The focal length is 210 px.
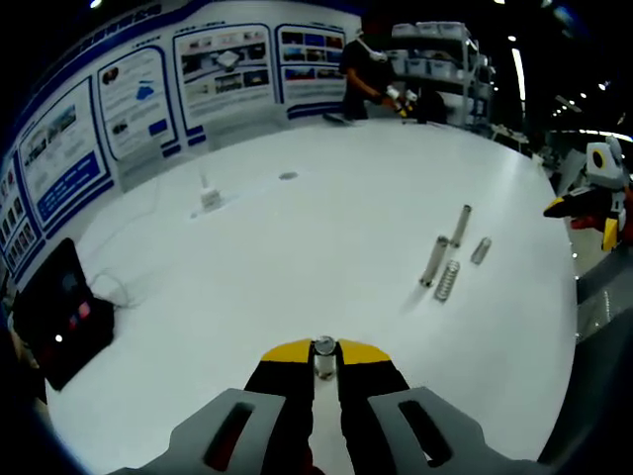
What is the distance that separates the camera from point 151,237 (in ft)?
0.993

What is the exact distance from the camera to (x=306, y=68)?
1.707 metres

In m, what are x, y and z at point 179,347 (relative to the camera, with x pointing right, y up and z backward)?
(-0.137, -0.103, -0.152)

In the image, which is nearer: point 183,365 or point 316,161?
point 183,365

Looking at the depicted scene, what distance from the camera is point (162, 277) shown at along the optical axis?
224 millimetres

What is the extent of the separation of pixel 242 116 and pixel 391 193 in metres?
0.817

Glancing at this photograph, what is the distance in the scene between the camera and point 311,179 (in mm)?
411

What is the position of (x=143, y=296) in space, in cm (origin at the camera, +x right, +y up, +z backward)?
(-23.2, -7.1, -19.8)

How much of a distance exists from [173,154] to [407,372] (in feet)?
6.945

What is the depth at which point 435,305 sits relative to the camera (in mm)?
176

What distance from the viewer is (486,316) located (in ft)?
0.506

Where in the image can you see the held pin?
(324,358)

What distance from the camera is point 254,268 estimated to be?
23.2 centimetres

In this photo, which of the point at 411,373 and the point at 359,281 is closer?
the point at 411,373

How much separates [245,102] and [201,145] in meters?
0.596

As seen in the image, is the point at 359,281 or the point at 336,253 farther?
the point at 336,253

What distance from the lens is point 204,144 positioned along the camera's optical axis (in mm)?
1591

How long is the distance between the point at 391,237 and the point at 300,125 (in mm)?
2273
